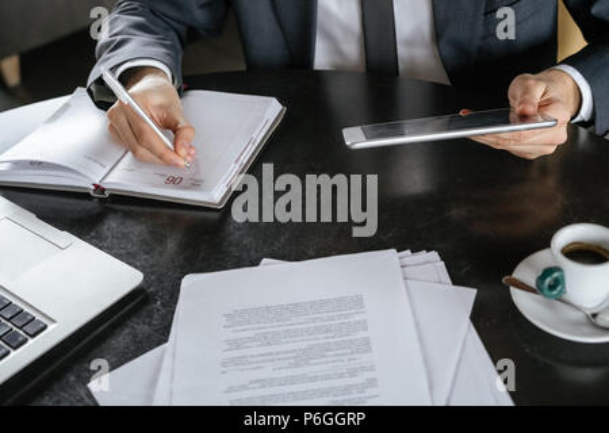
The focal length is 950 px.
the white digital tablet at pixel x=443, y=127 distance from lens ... 916 mm
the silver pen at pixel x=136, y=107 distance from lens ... 961 mm
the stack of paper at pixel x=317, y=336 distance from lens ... 796 mm
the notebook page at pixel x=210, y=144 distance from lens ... 1000 mm
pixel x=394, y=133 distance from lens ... 904 mm
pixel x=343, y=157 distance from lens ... 1000 mm
